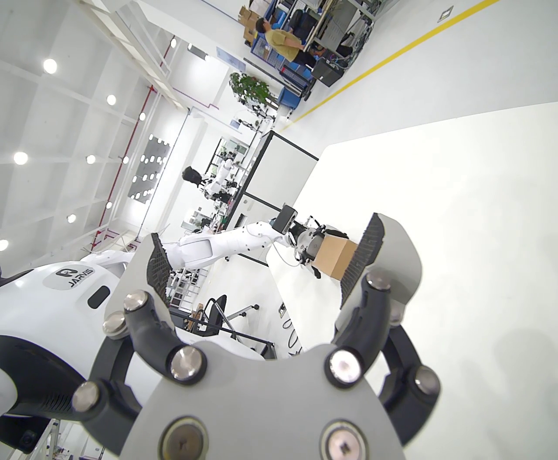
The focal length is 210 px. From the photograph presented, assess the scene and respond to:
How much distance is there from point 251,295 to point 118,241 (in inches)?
202.12

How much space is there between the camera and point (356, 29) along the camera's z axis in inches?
144.60

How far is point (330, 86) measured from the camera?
380.4cm

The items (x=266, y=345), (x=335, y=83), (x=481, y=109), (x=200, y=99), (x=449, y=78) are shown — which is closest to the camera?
(x=481, y=109)

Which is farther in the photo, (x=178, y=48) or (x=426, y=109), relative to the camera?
(x=178, y=48)

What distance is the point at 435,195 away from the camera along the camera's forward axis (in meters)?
0.358

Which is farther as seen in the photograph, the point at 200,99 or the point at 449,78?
the point at 200,99

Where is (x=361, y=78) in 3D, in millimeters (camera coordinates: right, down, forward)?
(1251, -1988, 2736)

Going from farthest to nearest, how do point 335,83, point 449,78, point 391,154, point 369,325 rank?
point 335,83 → point 449,78 → point 391,154 → point 369,325

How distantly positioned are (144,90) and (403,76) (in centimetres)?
614.2

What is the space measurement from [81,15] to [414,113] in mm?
4903

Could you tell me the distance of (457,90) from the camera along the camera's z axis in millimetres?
1225

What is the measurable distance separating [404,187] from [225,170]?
2197mm

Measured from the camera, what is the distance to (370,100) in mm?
2249

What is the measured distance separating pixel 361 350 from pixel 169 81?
7476 mm

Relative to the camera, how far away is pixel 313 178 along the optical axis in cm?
91.7

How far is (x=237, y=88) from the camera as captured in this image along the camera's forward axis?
545.1cm

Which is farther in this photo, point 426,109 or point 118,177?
point 118,177

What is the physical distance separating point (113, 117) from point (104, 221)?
276.5cm

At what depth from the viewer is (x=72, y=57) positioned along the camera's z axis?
9.956ft

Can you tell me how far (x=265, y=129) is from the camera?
19.450ft

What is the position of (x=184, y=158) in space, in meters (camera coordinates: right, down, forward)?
(-2.488, -1.850, 5.939)

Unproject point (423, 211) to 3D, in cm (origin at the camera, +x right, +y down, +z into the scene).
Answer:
(28.1, -2.0, 36.9)
